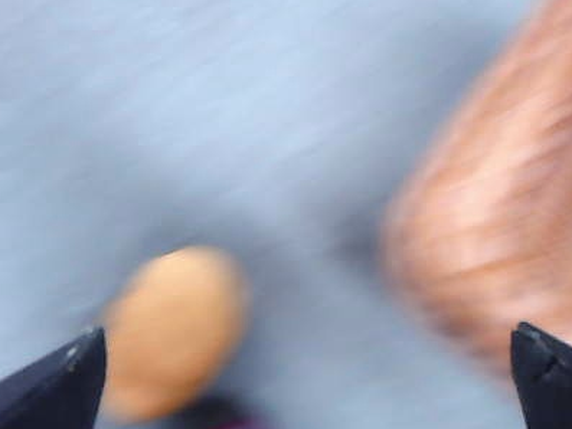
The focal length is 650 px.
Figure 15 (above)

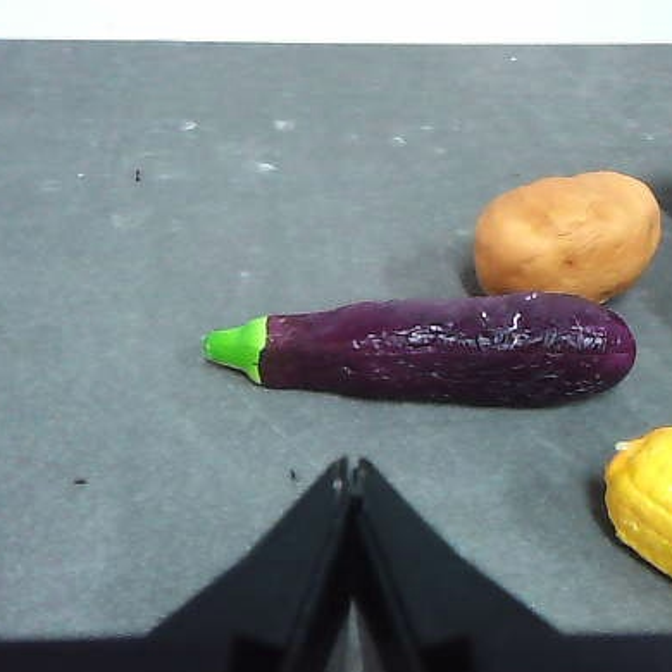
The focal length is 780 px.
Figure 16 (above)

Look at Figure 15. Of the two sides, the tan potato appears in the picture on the left.
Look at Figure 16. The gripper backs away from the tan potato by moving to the left.
